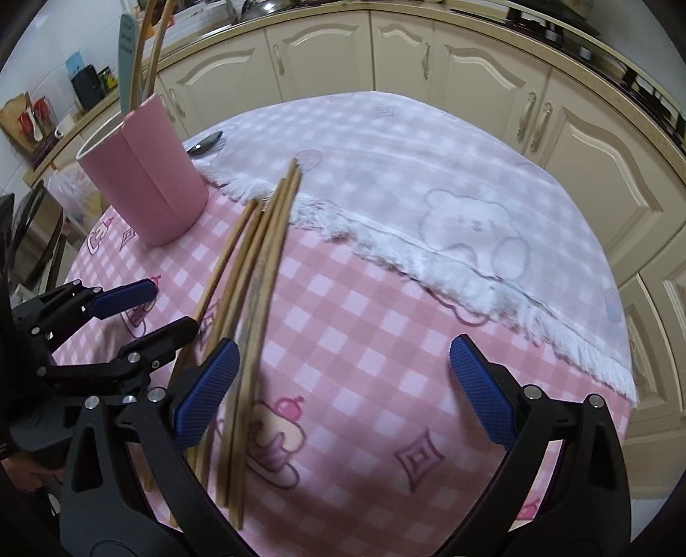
Which of the metal spoon seen at (206, 144) and the spot at (510, 187) is the camera farther from? the metal spoon seen at (206, 144)
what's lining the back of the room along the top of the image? It's a row of cream kitchen cabinets with a countertop above them.
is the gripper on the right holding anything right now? No, its blue-padded jaws are open with nothing between them.
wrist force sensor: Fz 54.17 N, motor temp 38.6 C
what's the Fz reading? Fz reads 54.17 N.
Taking depth into account, what's the distance between the spot at (267, 419) and the metal spoon seen at (206, 144)? 11.0 in
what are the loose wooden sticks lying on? the pink checkered tablecloth
how far away is the pink holder seen at (146, 184) from the camera in this shot 5.6 in
Give the depth of the white cloth seen at (429, 184) relative to the camera. 7.2 in
